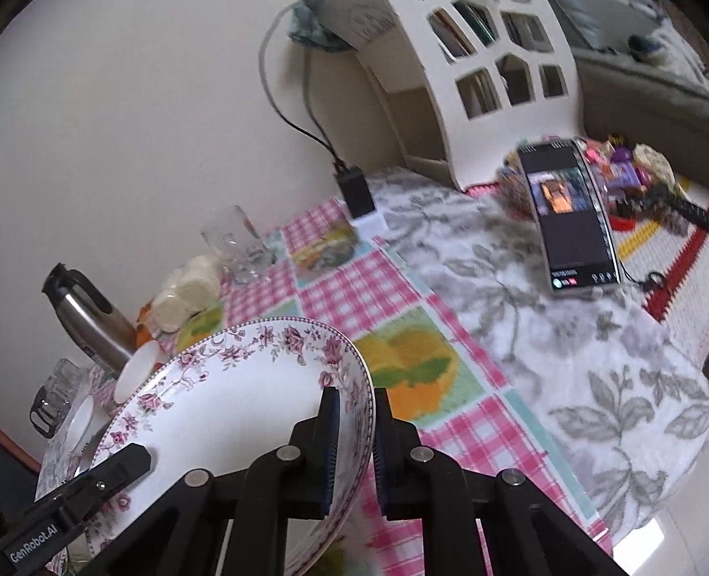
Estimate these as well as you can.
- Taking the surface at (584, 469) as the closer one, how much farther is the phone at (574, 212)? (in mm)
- Roughly 98 mm
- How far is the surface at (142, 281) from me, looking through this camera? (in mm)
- Roughly 598 mm
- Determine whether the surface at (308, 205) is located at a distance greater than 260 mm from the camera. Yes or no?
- Yes
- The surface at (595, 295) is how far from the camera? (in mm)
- Roughly 202 mm
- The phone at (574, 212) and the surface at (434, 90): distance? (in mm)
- Roughly 247 mm
